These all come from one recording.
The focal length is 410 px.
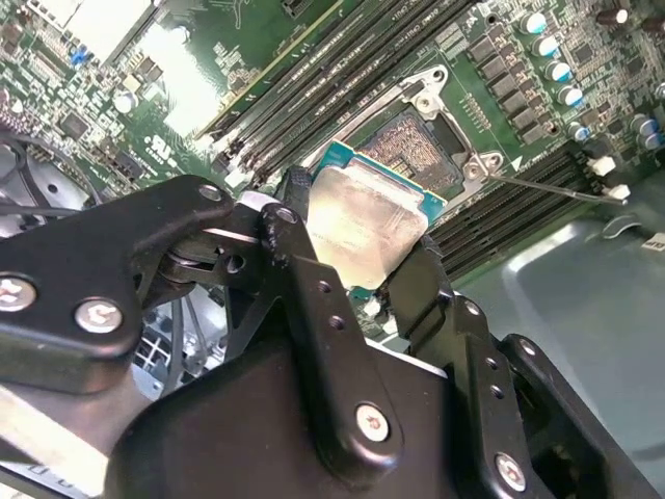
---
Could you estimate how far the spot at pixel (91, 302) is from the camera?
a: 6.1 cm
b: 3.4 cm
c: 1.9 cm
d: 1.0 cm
a: 6.1 cm
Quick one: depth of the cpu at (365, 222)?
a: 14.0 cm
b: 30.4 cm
a: 14.0 cm
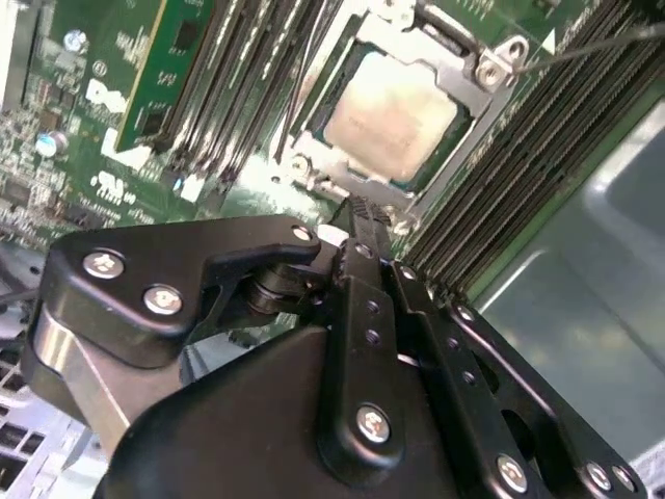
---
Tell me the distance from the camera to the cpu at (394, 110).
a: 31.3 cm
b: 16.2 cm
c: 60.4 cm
b: 16.2 cm
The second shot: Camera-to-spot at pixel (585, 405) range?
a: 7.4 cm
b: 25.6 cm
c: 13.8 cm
c: 13.8 cm
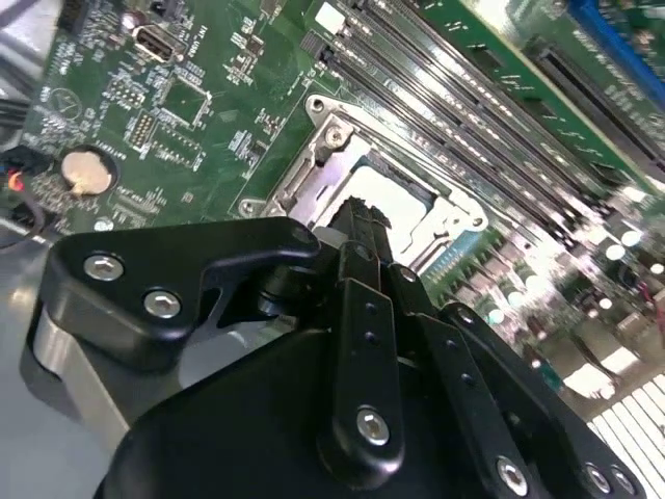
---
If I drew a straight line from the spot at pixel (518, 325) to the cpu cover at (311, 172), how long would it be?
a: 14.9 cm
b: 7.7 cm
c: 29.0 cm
a: 14.9 cm
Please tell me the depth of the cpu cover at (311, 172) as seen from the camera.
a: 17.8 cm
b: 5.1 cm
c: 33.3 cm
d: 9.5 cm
a: 17.8 cm
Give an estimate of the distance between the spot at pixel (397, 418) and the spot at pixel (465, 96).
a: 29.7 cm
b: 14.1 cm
b: 14.1 cm
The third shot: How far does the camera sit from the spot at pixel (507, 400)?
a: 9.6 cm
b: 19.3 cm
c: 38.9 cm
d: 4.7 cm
a: 9.6 cm
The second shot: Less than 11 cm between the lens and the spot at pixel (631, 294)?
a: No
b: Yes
a: No
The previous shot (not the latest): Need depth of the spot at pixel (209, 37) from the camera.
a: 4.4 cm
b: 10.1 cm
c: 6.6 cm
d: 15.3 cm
d: 15.3 cm
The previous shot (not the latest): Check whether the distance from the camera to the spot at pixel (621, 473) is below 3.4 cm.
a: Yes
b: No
b: No
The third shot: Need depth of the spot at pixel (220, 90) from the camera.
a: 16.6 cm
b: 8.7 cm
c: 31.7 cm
a: 16.6 cm
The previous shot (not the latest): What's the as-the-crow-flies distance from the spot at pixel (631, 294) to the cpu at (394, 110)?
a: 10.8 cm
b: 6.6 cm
a: 10.8 cm
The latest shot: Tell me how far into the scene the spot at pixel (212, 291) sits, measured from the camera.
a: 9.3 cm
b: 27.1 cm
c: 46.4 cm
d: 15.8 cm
a: 9.3 cm
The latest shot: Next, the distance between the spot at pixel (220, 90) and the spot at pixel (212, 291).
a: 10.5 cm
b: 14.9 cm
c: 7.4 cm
a: 10.5 cm
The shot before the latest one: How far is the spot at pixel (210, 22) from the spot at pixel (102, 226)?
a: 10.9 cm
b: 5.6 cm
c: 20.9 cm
a: 10.9 cm
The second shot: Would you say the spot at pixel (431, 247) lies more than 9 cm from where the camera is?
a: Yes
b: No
a: Yes
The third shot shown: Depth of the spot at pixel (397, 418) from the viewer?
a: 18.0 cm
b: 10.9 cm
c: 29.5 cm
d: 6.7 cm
d: 6.7 cm
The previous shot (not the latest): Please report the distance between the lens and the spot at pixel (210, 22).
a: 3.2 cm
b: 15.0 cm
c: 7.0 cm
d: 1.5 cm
b: 15.0 cm
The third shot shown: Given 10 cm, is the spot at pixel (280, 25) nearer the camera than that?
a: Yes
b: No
b: No
